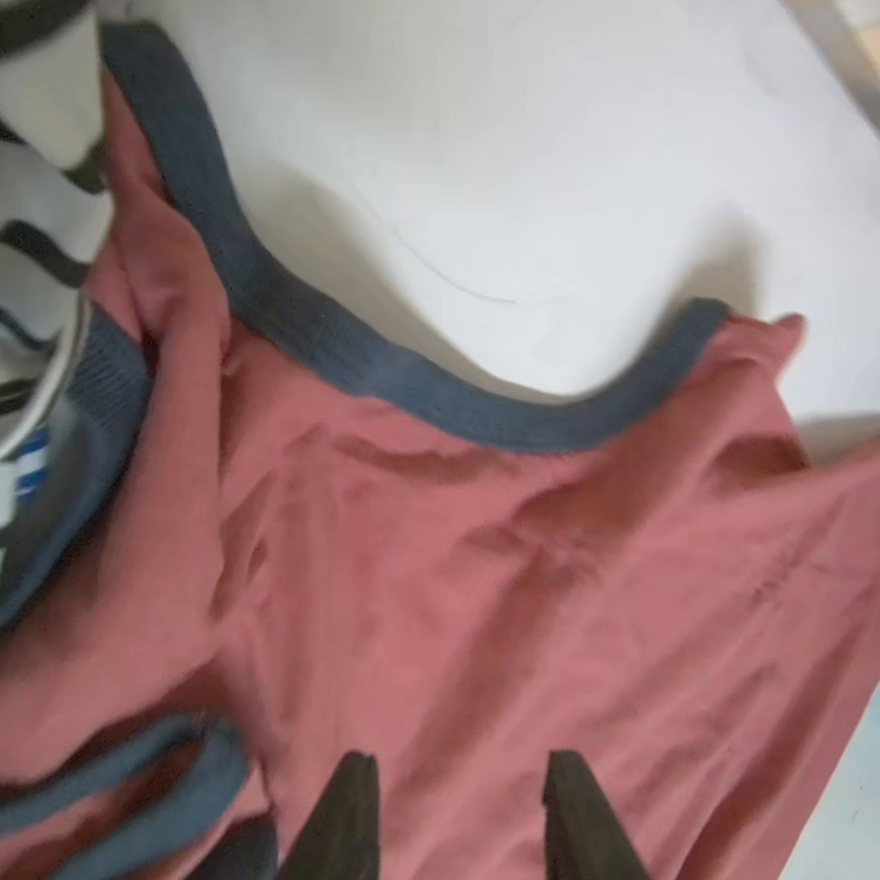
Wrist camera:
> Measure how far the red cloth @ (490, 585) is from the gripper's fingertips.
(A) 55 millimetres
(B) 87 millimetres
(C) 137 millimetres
(C) 137 millimetres
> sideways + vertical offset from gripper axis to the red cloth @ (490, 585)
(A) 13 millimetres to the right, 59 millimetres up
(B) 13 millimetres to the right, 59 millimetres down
(B) 13 millimetres to the right, 59 millimetres down
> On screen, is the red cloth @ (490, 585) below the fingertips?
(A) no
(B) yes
(A) no
